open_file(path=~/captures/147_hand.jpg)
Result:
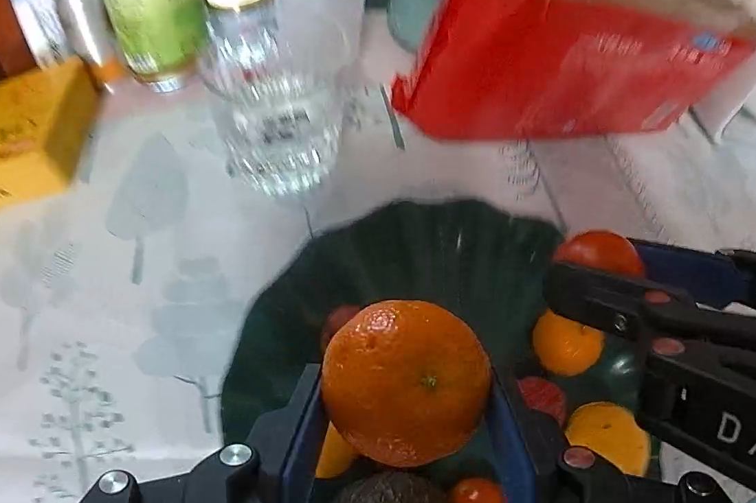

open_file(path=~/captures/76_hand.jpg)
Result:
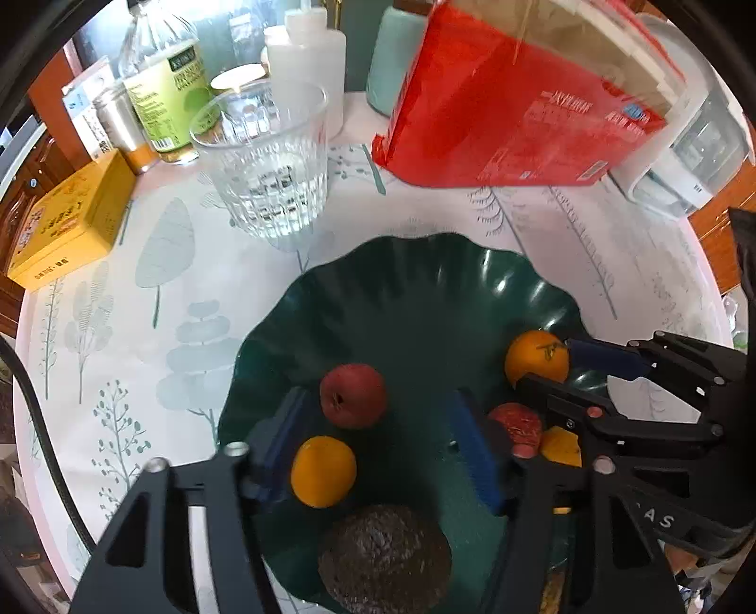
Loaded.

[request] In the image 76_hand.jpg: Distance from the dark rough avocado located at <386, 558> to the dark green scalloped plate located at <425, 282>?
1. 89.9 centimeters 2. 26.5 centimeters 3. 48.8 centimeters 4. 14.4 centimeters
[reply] 4
